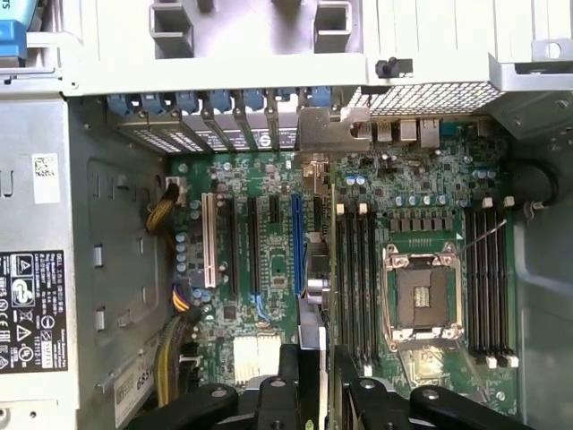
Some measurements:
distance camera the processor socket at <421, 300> ~0.332 meters
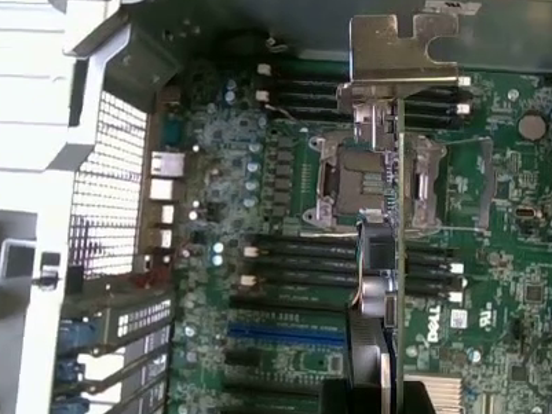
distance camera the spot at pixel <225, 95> ~0.421 meters
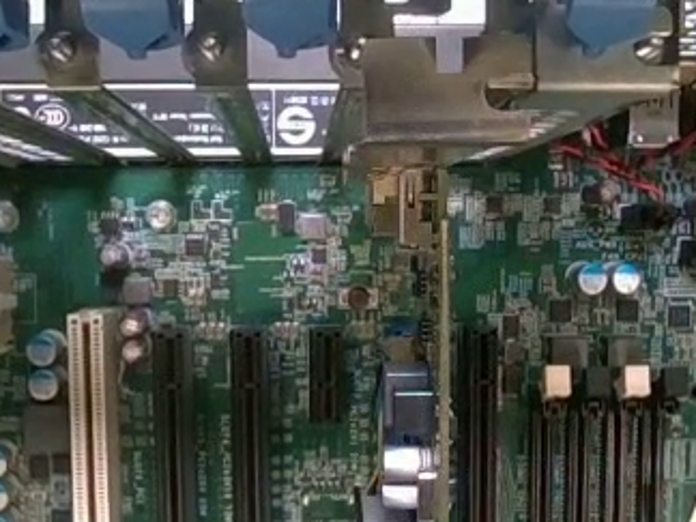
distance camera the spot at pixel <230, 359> ~0.225 meters
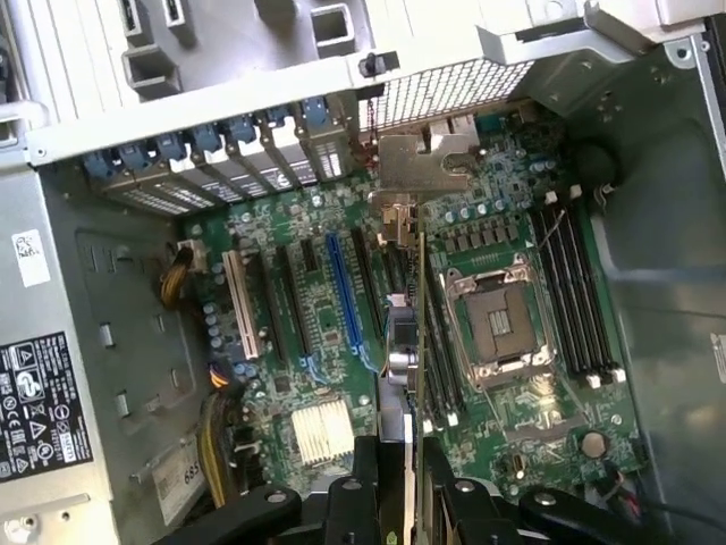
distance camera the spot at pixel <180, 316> ~0.334 meters
